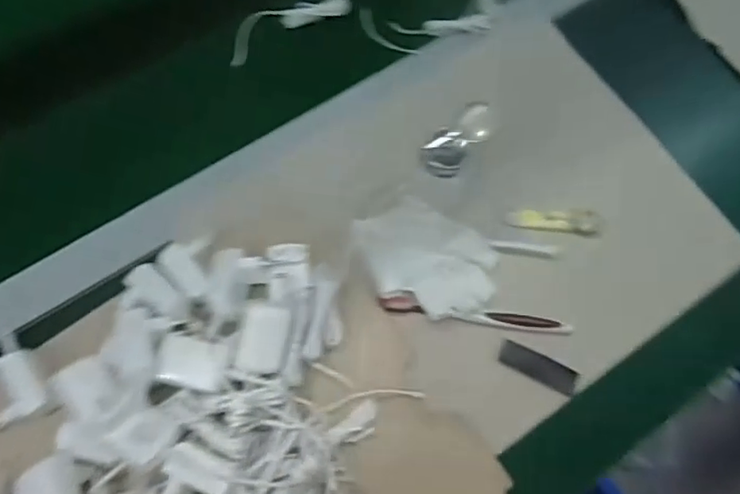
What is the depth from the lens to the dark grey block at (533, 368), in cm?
55.2
